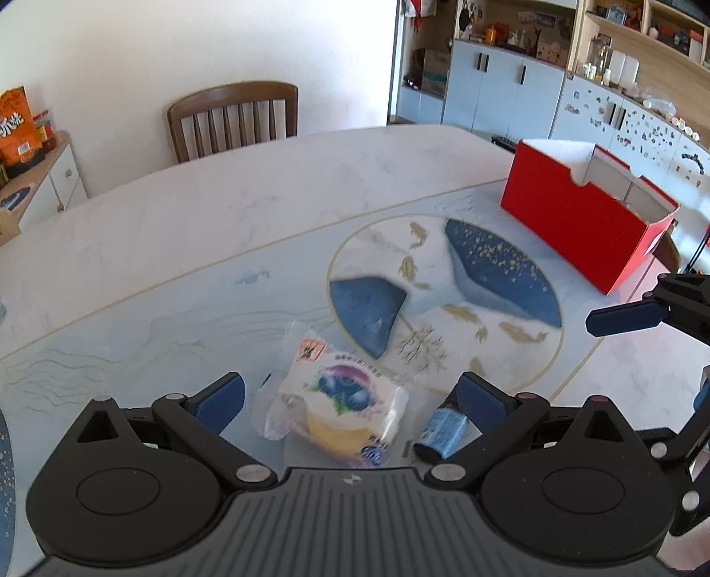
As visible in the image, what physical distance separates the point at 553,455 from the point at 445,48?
3119mm

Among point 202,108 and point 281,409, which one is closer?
point 281,409

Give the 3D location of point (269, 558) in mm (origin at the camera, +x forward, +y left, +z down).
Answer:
(37, 12, 39)

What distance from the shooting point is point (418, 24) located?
226.2 centimetres

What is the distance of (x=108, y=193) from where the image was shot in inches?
17.29

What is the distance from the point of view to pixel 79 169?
798 millimetres

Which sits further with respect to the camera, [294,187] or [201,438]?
[294,187]

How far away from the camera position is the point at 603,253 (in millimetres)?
309

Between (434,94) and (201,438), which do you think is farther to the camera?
(434,94)

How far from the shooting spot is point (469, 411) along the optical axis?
0.122 meters

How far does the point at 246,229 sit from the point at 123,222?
0.201 metres

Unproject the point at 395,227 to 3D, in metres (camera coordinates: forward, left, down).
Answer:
(0.383, -0.051, -0.078)

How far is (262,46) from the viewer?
89.2 cm

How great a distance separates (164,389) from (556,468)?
25.8 centimetres

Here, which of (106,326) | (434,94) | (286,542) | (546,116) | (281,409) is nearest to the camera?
(286,542)

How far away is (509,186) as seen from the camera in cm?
41.2

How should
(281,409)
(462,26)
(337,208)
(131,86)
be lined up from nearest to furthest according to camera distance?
(281,409), (337,208), (131,86), (462,26)

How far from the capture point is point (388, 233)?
0.374 meters

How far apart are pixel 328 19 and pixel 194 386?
1.299 meters

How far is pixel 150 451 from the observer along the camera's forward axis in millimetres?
59

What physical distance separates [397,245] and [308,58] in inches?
42.46

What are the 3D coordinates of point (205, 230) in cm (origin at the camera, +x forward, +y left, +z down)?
(36.7, 17.5, -7.7)

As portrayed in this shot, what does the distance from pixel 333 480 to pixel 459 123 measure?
113.31 inches
